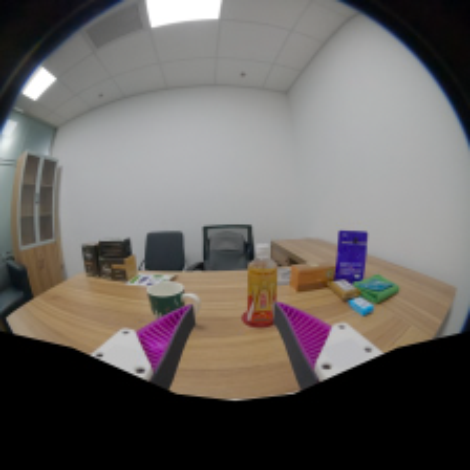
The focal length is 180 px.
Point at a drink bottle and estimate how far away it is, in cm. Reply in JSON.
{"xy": [261, 292], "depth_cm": 37.0}
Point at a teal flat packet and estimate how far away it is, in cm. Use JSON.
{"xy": [376, 290], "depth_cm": 40.6}
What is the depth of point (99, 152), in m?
1.521
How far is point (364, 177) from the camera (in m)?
0.930
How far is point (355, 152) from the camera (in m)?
0.955
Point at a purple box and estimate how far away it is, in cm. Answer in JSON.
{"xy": [351, 254], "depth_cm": 56.3}
